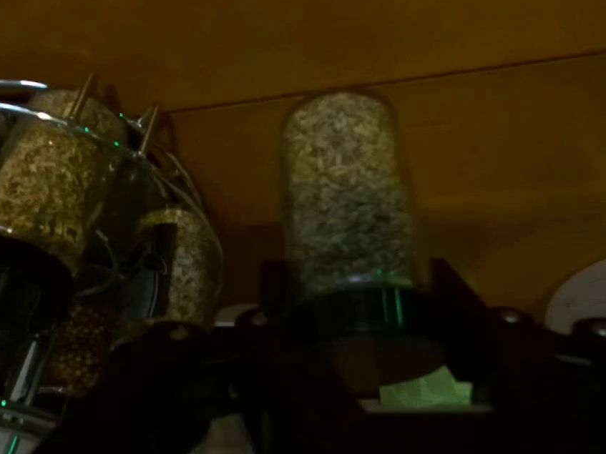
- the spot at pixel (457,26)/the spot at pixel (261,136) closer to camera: the spot at pixel (457,26)
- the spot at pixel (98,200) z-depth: 189 millimetres
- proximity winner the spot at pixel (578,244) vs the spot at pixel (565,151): the spot at pixel (565,151)
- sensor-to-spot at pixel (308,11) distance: 202 millimetres
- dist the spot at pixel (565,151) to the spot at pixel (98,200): 203 millimetres
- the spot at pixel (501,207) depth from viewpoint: 273 millimetres
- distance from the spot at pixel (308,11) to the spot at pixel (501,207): 141 millimetres
